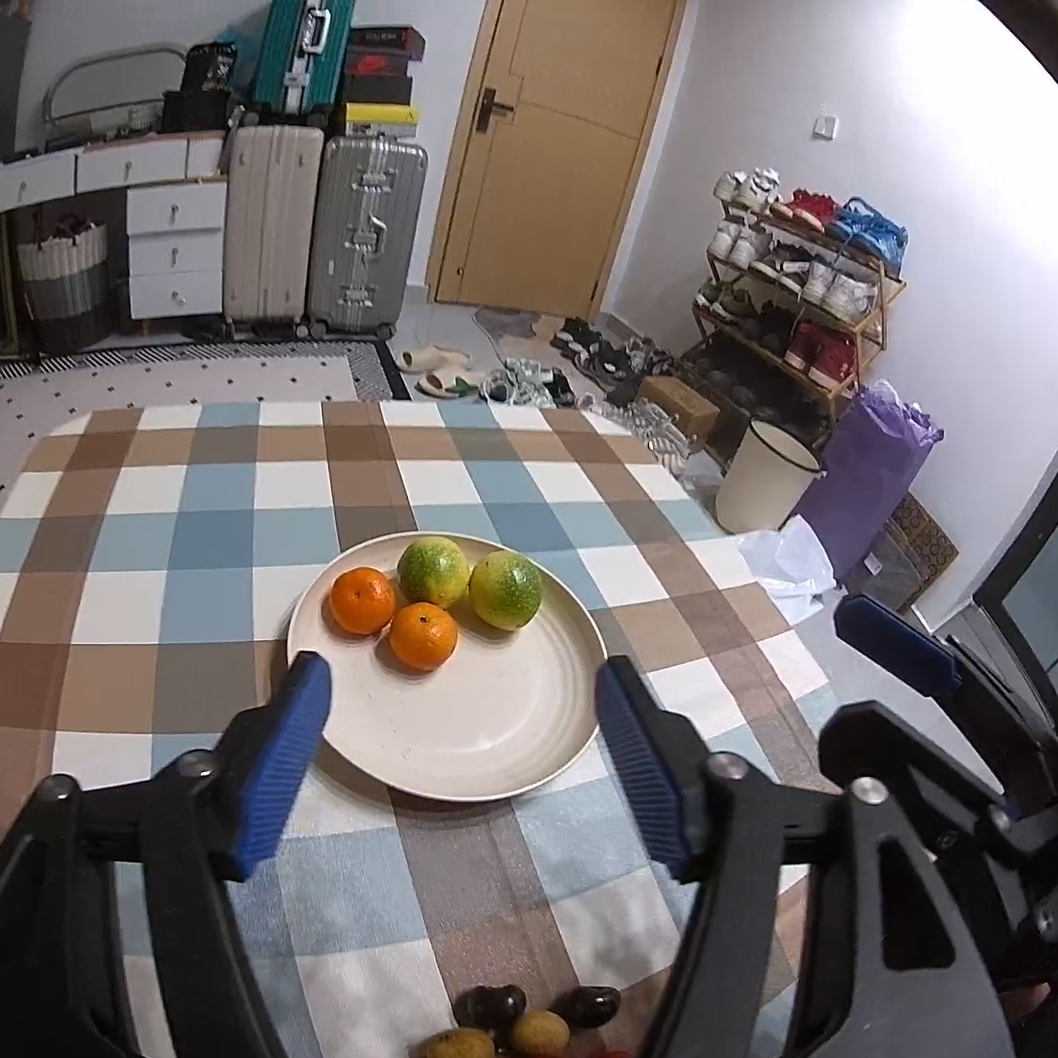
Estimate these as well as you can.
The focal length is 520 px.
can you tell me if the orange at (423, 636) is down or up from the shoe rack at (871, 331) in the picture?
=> down
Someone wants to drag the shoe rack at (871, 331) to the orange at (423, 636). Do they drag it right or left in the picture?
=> left
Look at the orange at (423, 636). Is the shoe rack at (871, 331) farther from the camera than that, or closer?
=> farther
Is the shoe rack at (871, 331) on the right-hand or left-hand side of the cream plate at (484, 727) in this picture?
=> right
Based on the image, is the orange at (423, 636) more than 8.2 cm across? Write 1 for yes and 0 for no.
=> 0
